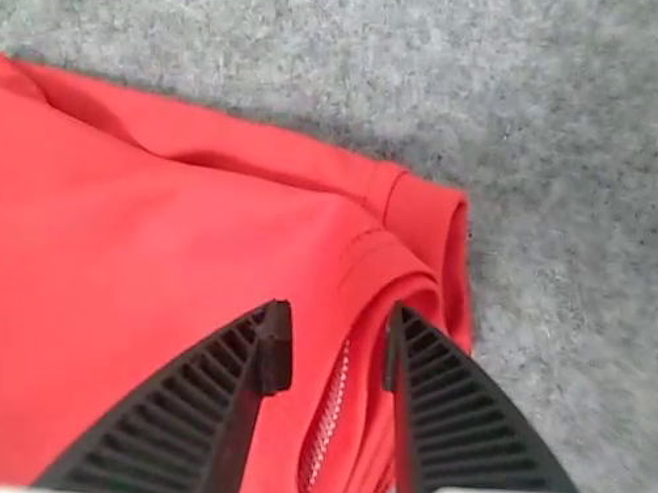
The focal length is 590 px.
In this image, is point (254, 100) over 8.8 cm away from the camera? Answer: Yes.
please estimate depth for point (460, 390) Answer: I'd say 10.3 cm.
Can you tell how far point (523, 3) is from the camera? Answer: I'd estimate 18.2 cm.
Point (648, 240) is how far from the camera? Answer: Somewhere near 18.4 cm.
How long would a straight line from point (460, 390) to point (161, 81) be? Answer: That's roughly 14.5 cm.
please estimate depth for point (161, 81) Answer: Somewhere near 19.5 cm.
